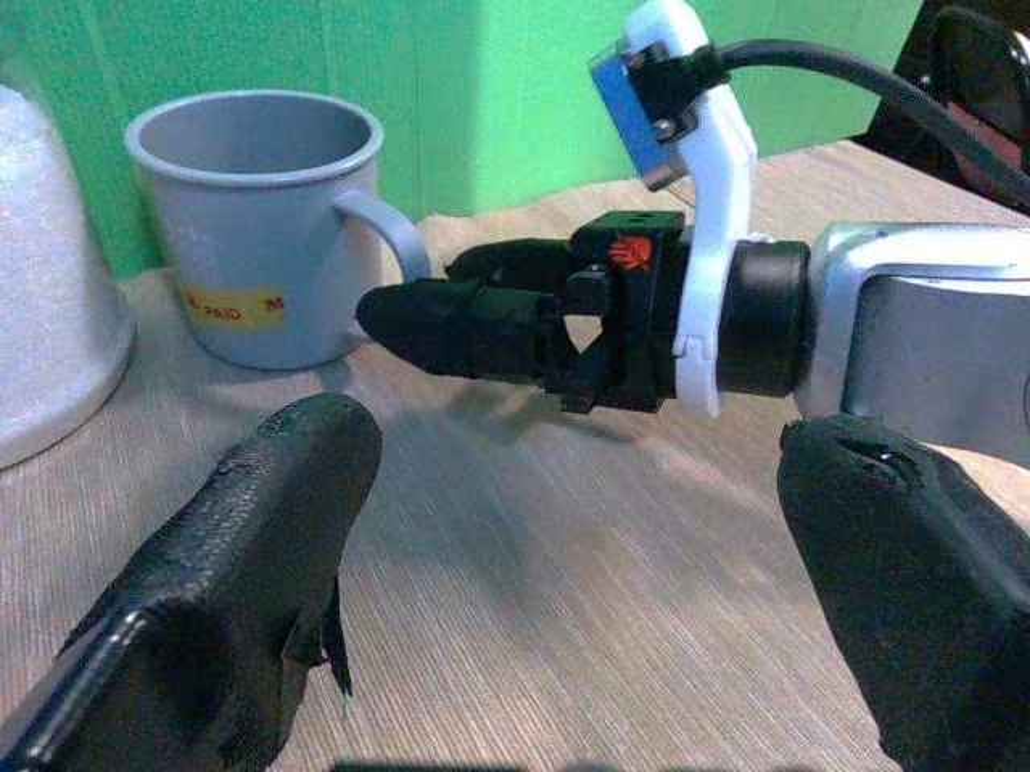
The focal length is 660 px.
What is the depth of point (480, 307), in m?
0.197
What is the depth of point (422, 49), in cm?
28.7
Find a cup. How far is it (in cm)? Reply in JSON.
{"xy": [269, 213], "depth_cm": 20.0}
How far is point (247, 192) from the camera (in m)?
0.195
